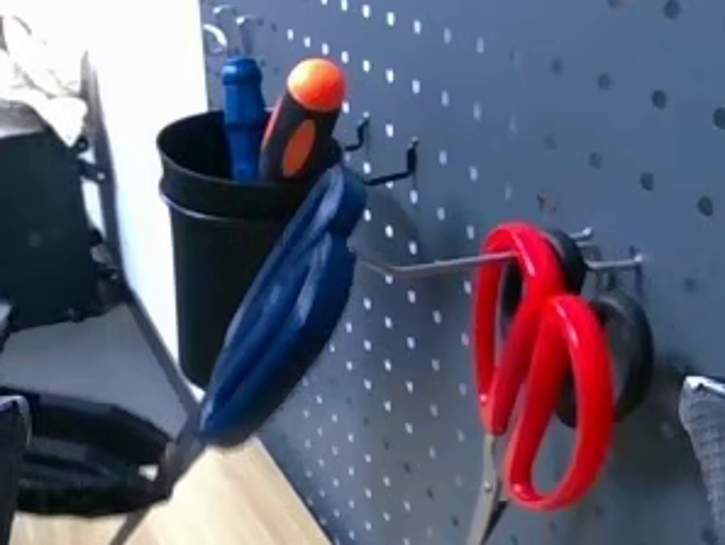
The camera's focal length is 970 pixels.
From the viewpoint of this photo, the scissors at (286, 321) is 24.6cm away.
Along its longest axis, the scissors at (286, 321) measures 8.2cm.
